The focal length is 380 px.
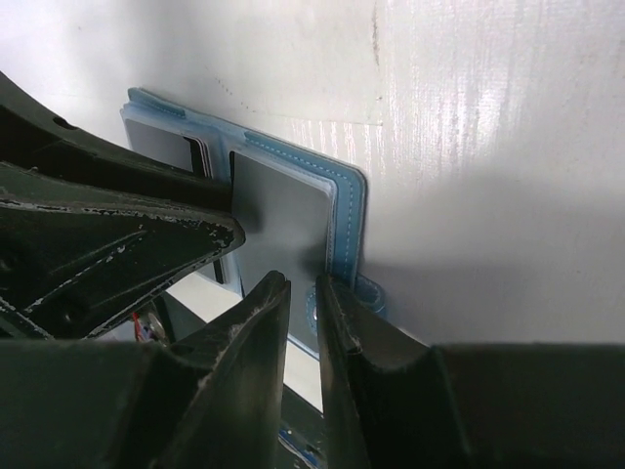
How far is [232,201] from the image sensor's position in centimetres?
16.9

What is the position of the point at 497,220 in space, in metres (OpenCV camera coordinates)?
(0.047, -0.003, 0.098)

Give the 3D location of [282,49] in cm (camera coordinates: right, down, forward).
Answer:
(-1.0, -5.7, 12.2)

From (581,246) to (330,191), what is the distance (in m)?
0.07

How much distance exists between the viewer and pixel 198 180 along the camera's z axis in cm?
16.4

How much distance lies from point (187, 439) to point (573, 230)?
0.09 meters

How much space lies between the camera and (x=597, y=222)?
0.08 metres

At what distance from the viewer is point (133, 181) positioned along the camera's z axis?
15.5cm

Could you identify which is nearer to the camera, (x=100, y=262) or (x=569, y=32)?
(x=569, y=32)

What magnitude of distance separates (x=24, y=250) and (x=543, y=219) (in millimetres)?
155

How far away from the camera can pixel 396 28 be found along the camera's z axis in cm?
9.4

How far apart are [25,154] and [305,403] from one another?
18.8cm

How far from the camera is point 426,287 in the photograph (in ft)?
0.41

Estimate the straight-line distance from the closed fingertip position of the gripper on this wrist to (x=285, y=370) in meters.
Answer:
0.10

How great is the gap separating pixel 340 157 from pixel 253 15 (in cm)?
5.4

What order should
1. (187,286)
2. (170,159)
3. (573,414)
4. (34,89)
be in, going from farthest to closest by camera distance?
(34,89)
(187,286)
(170,159)
(573,414)

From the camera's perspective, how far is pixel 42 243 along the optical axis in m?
0.13

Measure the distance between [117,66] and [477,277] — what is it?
208 mm

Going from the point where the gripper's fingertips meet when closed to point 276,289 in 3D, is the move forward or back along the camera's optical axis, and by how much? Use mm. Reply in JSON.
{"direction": "back", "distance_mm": 31}

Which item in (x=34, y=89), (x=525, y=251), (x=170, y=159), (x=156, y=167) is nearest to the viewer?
(x=525, y=251)

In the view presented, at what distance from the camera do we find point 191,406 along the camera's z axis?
4.1cm

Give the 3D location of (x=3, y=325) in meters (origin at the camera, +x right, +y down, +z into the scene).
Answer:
(-0.104, 0.032, 0.126)

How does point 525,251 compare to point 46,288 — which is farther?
point 46,288

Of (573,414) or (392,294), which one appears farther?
(392,294)

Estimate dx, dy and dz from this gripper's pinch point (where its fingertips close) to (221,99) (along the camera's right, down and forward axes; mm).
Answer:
(-35, -71, 5)

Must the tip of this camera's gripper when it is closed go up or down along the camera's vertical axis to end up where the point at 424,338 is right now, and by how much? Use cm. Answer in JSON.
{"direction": "down", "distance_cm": 1.9}

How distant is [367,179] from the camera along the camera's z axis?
12.1 cm
